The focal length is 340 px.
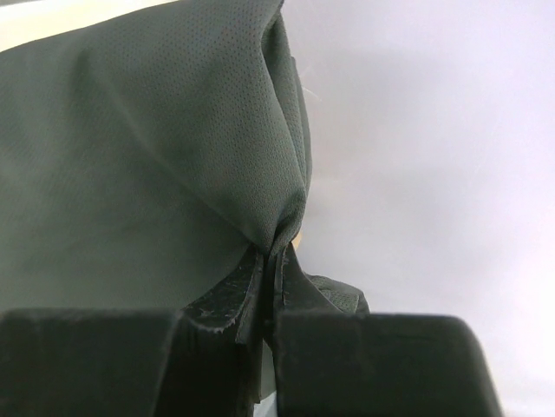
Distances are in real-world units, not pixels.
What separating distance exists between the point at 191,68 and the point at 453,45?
0.442 feet

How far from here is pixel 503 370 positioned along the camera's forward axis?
34.0cm

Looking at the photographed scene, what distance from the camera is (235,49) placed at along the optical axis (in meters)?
0.110

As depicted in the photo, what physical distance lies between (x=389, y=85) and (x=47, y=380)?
0.213 m

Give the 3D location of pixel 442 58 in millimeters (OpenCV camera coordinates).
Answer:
(83, -78, 178)

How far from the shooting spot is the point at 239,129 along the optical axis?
11.8 cm

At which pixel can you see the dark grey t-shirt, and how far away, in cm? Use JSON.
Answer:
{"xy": [130, 165], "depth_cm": 15.4}

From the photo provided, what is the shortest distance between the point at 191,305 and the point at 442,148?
7.46 inches

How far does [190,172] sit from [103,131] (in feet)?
0.153

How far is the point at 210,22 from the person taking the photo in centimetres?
11.0

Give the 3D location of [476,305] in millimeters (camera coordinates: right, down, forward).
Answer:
(167, 86, 294)

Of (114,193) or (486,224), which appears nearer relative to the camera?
(114,193)

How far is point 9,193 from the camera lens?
166 mm

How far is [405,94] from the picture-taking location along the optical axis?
0.203 meters

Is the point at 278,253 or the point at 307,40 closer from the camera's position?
the point at 278,253

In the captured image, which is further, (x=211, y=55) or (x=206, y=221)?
(x=206, y=221)

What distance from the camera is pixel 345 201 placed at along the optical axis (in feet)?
0.976

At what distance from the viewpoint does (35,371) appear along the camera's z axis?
30 millimetres
